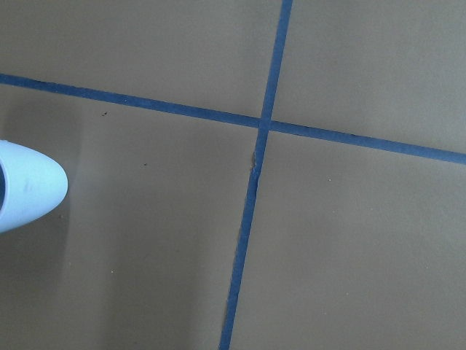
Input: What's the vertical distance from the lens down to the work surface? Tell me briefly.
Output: The camera is 33.4 centimetres above the work surface.
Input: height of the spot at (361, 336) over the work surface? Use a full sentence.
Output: Measured up from the work surface, the spot at (361, 336) is at 0.0 centimetres.
